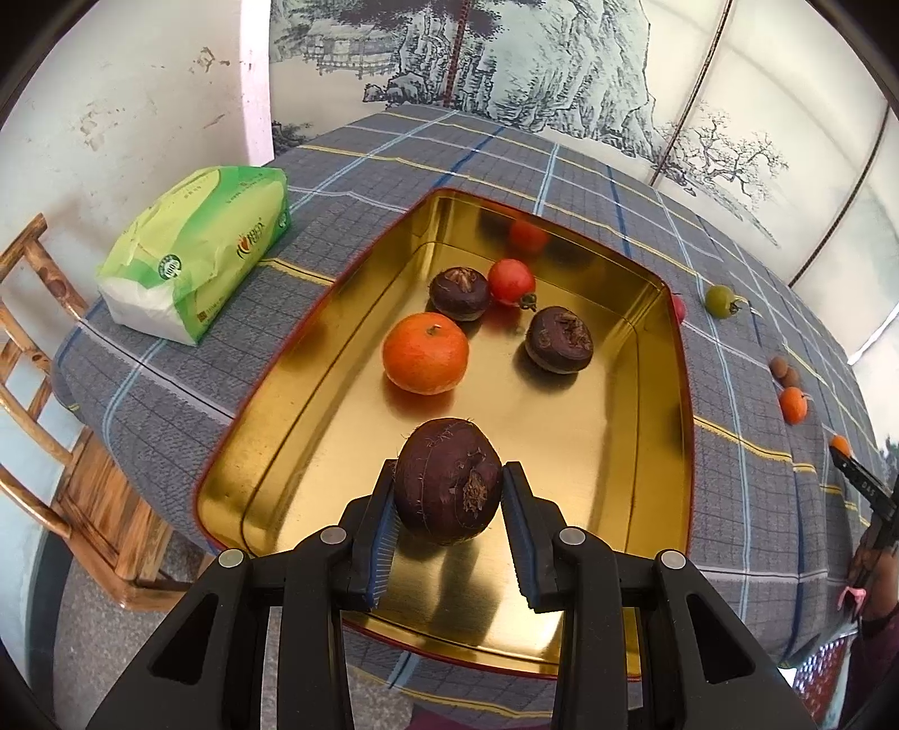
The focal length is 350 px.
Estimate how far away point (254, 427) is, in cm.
11.3
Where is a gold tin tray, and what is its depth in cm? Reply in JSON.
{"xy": [315, 360], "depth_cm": 15.0}
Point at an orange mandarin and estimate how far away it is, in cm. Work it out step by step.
Position in the image: (426, 351)
Edges: (381, 353), (469, 353)
Apparent size = 469 - 381 = 88 px
Actual size ≈ 4.1 cm
Depth = focal length · actual size / apparent size = 350 · 4.1 / 88 = 16.3 cm
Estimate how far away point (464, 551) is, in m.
0.14
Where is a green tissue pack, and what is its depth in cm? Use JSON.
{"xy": [198, 257], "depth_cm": 15.0}
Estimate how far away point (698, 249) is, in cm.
38.4
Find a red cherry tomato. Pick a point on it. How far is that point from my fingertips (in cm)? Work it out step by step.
Where the fingertips would meet: pixel (450, 470), depth ≈ 13.1 cm
Red cherry tomato: pixel (509, 280), depth ≈ 20.1 cm
Forward = object depth - fingertip depth = 20.1 - 13.1 = 7.0 cm
Right of the fingertips ≈ 3.6 cm
Down from the fingertips ≈ -9.5 cm
Total distance = √(forward² + right² + down²) = √(7.0² + 3.6² + (-9.5)²) = 12.3 cm
